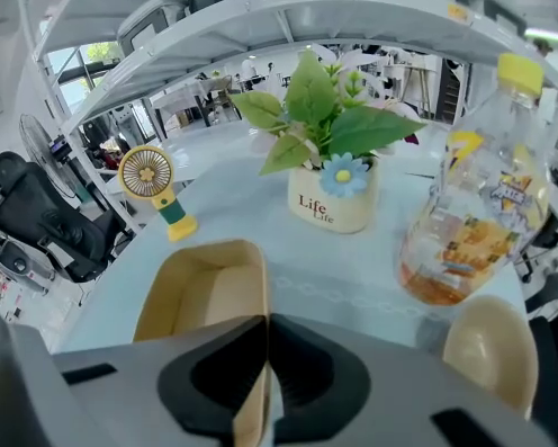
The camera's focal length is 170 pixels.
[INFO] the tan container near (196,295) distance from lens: 149 mm.
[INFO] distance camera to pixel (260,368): 86 mm.
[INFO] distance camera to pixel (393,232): 195 mm.
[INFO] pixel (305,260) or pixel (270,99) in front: Pixel (270,99).
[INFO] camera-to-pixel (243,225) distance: 246 mm.
